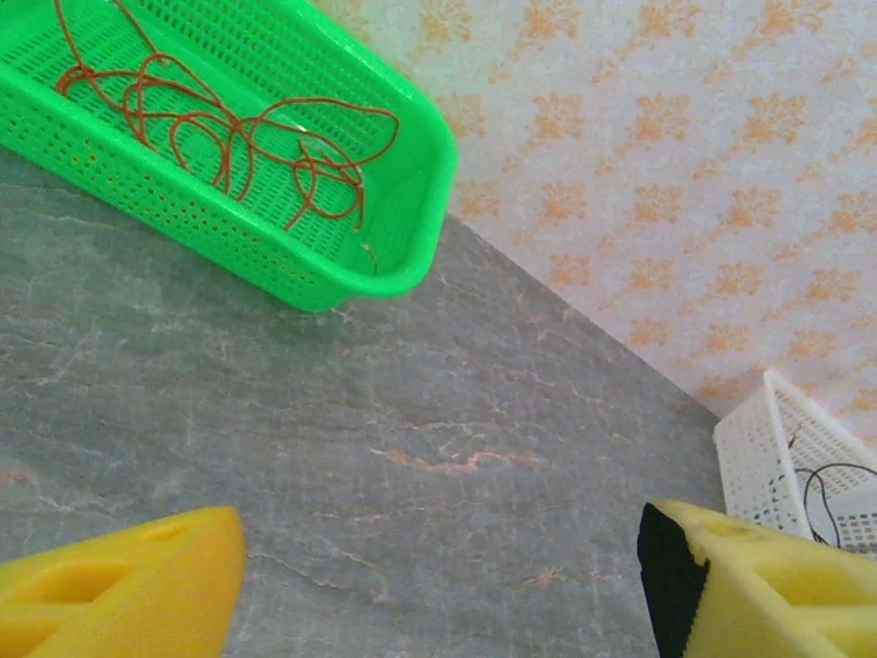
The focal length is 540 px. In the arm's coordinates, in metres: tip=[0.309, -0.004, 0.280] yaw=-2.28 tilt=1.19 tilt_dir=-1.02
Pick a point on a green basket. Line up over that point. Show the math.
Green basket: at (413, 207)
Going straight down, the gripper lands at: (121, 650)
Offset right in the image ≈ 0.111 m
Offset up in the image ≈ 0.327 m
Image right, in the arm's axes = (cos(yaw), sin(yaw)) = (cos(-2.28), sin(-2.28)) = (-0.651, -0.759)
Image up, in the arm's axes = (-sin(yaw), cos(yaw)) = (0.759, -0.651)
Move = offset right × image right + offset up × image up = 0.111 × (-0.651, -0.759) + 0.327 × (0.759, -0.651) = (0.176, -0.297) m
Target = tip + move = (0.309, -0.004) + (0.176, -0.297) = (0.485, -0.301) m
Distance to move = √(0.176² + (-0.297)²) = 0.345 m
Lined up to begin with (within 0.02 m)? 0.345 ≥ 0.02, so no
